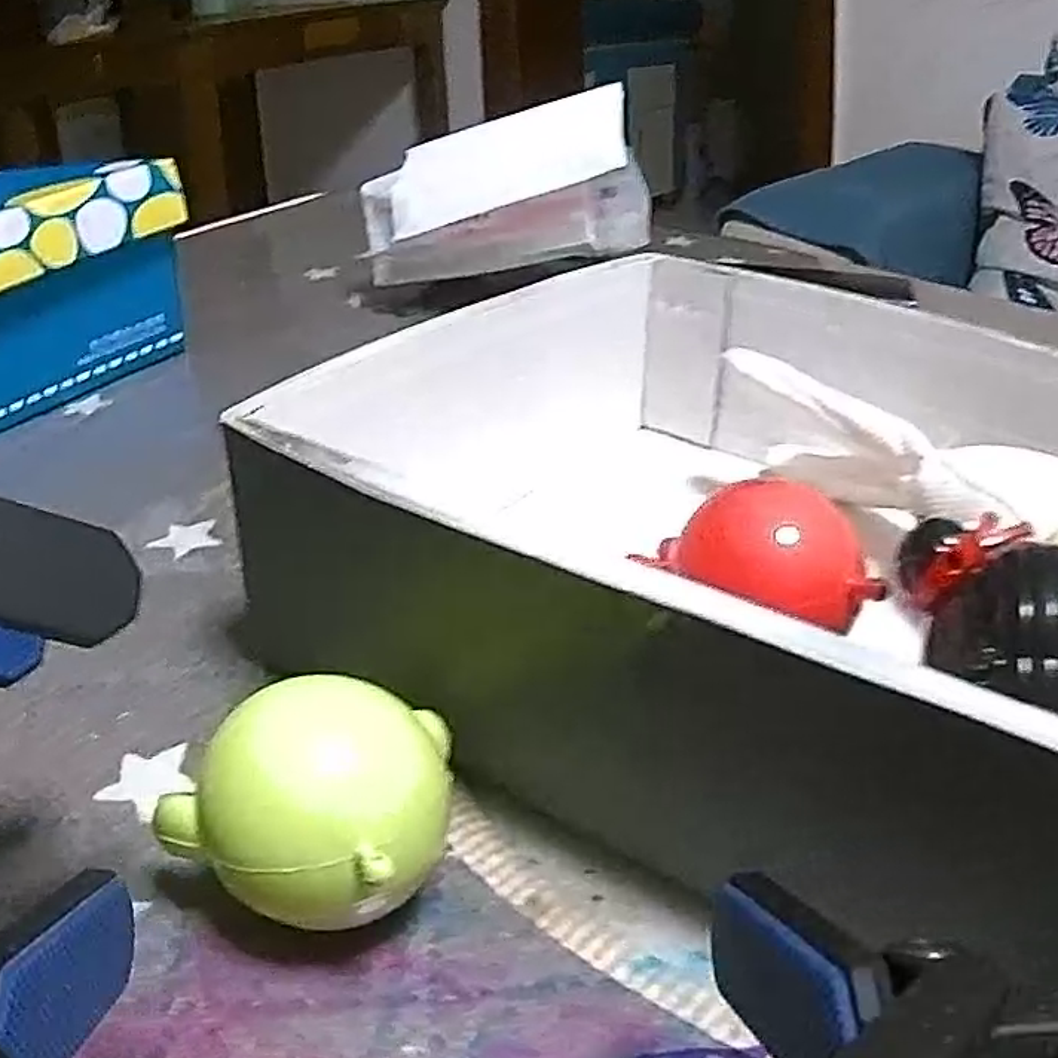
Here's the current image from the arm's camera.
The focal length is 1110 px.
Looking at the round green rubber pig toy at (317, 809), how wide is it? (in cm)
4.8 cm
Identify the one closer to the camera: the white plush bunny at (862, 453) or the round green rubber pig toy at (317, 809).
The round green rubber pig toy
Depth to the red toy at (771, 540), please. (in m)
0.247 m
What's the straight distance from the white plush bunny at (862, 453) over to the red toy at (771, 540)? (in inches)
3.2 in
